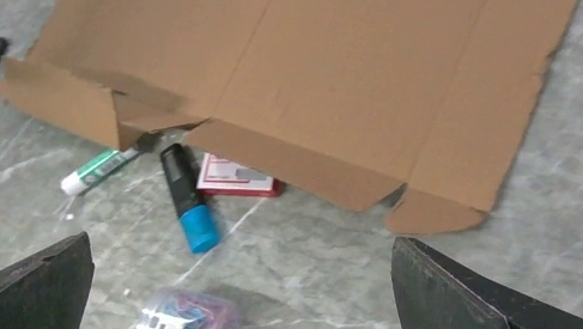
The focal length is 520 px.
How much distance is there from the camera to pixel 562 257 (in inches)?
12.80

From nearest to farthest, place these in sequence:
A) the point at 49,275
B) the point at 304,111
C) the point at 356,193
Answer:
1. the point at 49,275
2. the point at 356,193
3. the point at 304,111

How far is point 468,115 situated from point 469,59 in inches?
1.87

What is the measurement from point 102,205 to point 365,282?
0.26 meters

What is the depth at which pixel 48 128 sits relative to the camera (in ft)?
1.81

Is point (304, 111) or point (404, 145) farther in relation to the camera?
point (304, 111)

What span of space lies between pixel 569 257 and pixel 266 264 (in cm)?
20.3

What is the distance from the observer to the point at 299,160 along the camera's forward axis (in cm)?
40.1

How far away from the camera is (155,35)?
0.55 metres

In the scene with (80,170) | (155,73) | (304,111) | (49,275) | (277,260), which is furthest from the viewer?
(155,73)

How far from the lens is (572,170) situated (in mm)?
343

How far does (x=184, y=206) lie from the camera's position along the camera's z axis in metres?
0.43

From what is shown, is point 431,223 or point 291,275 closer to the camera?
point 431,223

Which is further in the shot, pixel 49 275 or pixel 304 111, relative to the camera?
pixel 304 111

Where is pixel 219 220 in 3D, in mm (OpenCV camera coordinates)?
(-60, 47, 426)

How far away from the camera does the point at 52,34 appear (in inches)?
24.29

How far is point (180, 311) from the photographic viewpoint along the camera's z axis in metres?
0.35

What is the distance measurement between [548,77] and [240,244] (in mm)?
255

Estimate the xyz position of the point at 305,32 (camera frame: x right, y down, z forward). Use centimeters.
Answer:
(1.2, -11.7, 46.9)

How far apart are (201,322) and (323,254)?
0.10 metres

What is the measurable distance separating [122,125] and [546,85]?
1.112ft

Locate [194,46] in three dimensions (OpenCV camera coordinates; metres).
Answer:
(-0.097, -0.117, 0.516)

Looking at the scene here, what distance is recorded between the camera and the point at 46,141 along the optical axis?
54.7 centimetres
